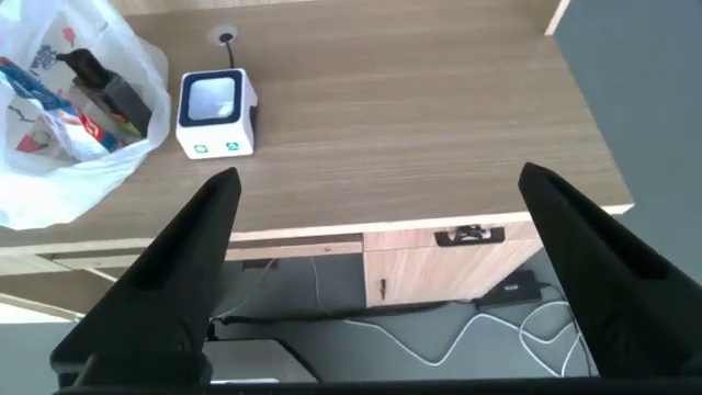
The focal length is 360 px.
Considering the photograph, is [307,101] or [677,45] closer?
[307,101]

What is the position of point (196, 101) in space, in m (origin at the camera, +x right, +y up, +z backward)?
(-0.217, 0.130, -0.503)

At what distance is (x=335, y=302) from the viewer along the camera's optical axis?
111.9cm

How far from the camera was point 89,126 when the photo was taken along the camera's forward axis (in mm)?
439

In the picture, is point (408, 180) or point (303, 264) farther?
point (303, 264)

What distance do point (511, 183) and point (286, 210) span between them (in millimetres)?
305

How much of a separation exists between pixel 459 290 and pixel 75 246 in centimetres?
80.6

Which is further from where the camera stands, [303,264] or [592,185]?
[303,264]

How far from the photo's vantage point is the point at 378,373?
1.035m

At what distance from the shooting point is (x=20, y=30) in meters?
0.463

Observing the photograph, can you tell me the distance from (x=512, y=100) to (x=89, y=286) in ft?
3.754

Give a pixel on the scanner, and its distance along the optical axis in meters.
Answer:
(214, 113), 0.494 meters

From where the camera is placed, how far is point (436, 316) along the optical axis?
3.610 feet

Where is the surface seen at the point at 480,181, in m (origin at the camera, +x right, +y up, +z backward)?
(0.176, 0.017, -0.490)

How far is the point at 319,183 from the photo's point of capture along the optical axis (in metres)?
0.499

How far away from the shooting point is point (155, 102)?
0.536m

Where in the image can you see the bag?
(55, 165)

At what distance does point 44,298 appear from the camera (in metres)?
0.853

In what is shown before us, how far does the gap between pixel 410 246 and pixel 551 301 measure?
778 mm
